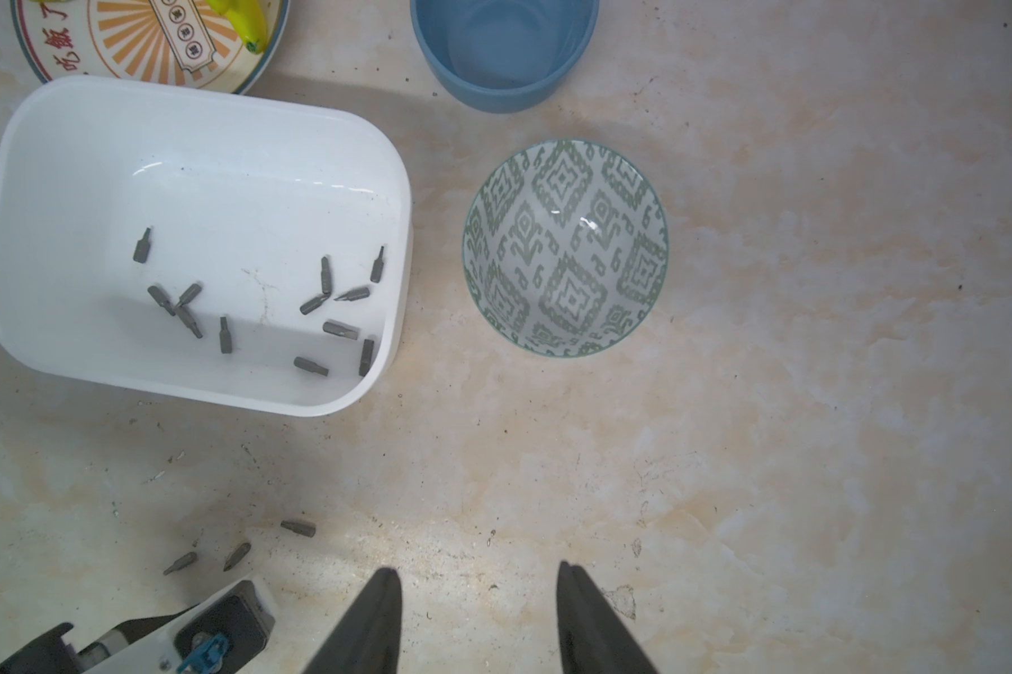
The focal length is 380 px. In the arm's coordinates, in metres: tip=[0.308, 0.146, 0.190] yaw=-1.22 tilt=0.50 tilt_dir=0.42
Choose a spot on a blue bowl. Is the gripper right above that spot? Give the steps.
Blue bowl: at (500, 48)
Going straight down, the gripper lands at: (499, 436)
Error right in the picture ≈ 0.000 m
Error up in the picture ≈ 0.263 m
Picture right, in the arm's axes = (cos(yaw), sin(yaw)) = (cos(-1.22), sin(-1.22)) = (0.344, -0.939)
Picture up, in the arm's axes = (-sin(yaw), cos(yaw)) = (0.939, 0.344)
Move = error right * picture right + error up * picture up = 0.000 * (0.344, -0.939) + 0.263 * (0.939, 0.344) = (0.247, 0.090) m
Goal = tip + move = (0.308, 0.146) + (0.247, 0.090) = (0.555, 0.236) m
Distance to move = sqrt(0.247^2 + 0.090^2) = 0.263 m
Lined up (within 0.02 m)? 0.263 >= 0.02, so no
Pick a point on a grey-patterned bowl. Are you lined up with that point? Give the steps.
Grey-patterned bowl: at (564, 246)
Going straight down, the gripper lands at: (499, 436)
Error right in the picture ≈ 0.045 m
Error up in the picture ≈ 0.125 m
Picture right, in the arm's axes = (cos(yaw), sin(yaw)) = (cos(-1.22), sin(-1.22)) = (0.344, -0.939)
Picture up, in the arm's axes = (-sin(yaw), cos(yaw)) = (0.939, 0.344)
Move = error right * picture right + error up * picture up = 0.045 * (0.344, -0.939) + 0.125 * (0.939, 0.344) = (0.133, 0.001) m
Goal = tip + move = (0.308, 0.146) + (0.133, 0.001) = (0.441, 0.147) m
Distance to move = sqrt(0.133^2 + 0.001^2) = 0.133 m
Lined up (within 0.02 m)? 0.133 >= 0.02, so no
